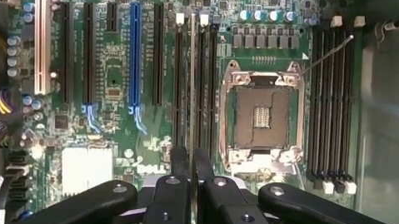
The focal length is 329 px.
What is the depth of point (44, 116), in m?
0.29
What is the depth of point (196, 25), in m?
0.29
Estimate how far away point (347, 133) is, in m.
0.30
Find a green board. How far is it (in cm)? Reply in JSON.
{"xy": [112, 76], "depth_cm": 29.3}
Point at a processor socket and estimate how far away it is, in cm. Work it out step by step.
Pixel: (262, 112)
Endpoints: (219, 115), (304, 117)
Apparent span = sqrt((304 - 219)^2 + (117 - 115)^2) = 85 px
Actual span: about 7.7 cm
Depth = focal length * actual span / apparent span = 329 * 7.7 / 85 = 29.8 cm
